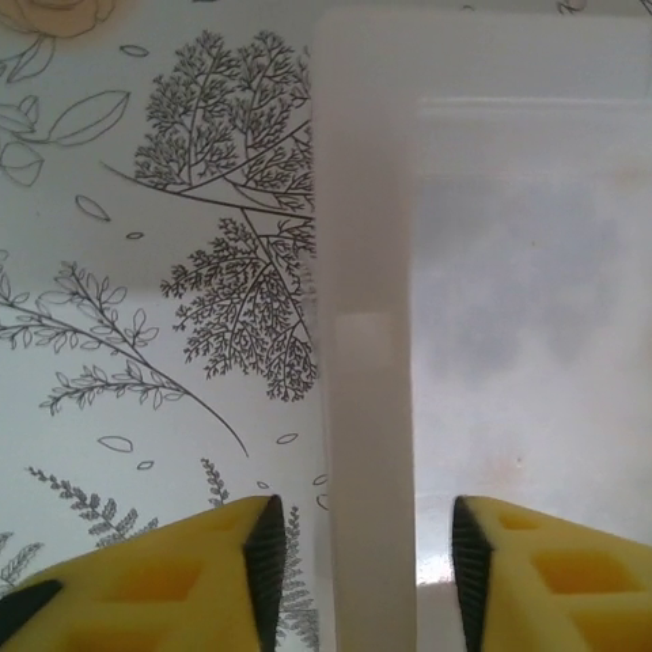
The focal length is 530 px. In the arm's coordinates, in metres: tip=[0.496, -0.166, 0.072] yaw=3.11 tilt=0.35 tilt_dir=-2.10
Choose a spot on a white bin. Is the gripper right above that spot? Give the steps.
White bin: at (361, 341)
Where the gripper would land: (337, 431)
Gap right in the picture ≈ 0.007 m
Gap up in the picture ≈ 0.023 m
Picture right, in the arm's axes = (cos(yaw), sin(yaw)) = (cos(3.11), sin(3.11)) = (-1.000, 0.032)
Picture up, in the arm's axes = (-sin(yaw), cos(yaw)) = (-0.032, -1.000)
Move = gap right * picture right + gap up * picture up = 0.007 * (-1.000, 0.032) + 0.023 * (-0.032, -1.000) = (-0.008, -0.023) m
Goal = tip + move = (0.496, -0.166) + (-0.008, -0.023) = (0.488, -0.189) m
Length of the move = sqrt((-0.008)^2 + (-0.023)^2) = 0.024 m
Lined up (within 0.02 m)? 0.024 >= 0.02, so no
